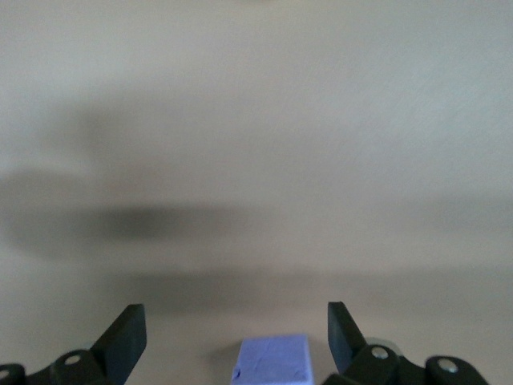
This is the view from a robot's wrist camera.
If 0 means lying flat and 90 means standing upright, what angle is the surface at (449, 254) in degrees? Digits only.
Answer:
0
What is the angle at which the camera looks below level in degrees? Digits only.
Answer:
81
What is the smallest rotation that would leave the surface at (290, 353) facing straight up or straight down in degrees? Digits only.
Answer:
89
